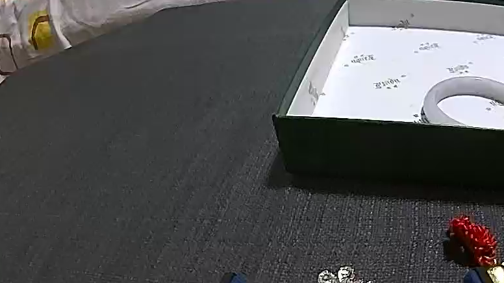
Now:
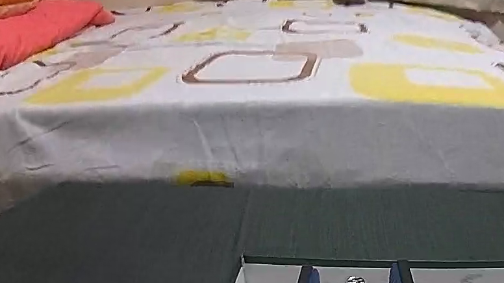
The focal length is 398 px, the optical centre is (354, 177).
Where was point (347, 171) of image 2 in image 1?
out of view
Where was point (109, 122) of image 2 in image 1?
out of view
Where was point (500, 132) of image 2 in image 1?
out of view
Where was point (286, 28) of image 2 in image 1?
out of view
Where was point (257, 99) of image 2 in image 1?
out of view
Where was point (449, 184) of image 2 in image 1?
out of view
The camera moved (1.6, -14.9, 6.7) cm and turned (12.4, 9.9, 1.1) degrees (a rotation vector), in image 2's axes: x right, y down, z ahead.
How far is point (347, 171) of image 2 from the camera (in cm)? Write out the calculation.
Match in image 1: out of view, so can't triangulate
Depth ≈ 48.9 cm
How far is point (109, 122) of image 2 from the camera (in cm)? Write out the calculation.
Match in image 1: out of view, so can't triangulate
Depth ≈ 46.4 cm
